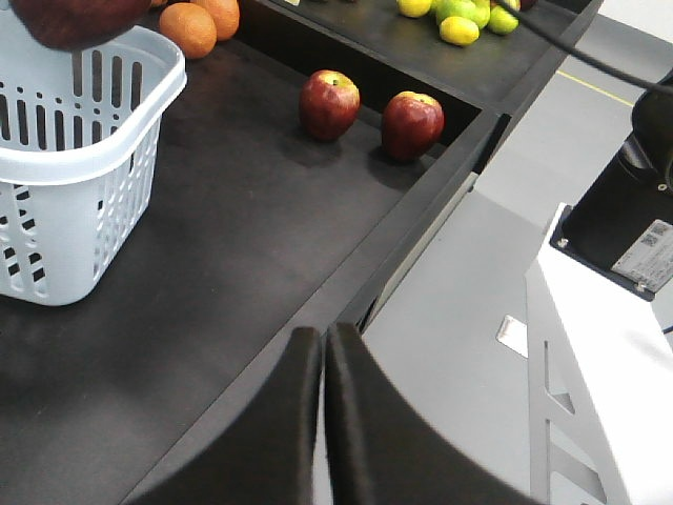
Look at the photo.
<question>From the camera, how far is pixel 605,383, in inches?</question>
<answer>roughly 13.9 in</answer>
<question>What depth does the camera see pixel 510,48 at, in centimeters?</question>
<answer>roughly 115.3 cm</answer>
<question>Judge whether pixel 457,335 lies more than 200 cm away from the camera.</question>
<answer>no</answer>
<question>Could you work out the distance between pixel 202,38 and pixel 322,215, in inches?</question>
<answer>roughly 13.2 in</answer>
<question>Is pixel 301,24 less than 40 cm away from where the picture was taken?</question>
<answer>no</answer>
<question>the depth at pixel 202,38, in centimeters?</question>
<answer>roughly 71.2 cm</answer>
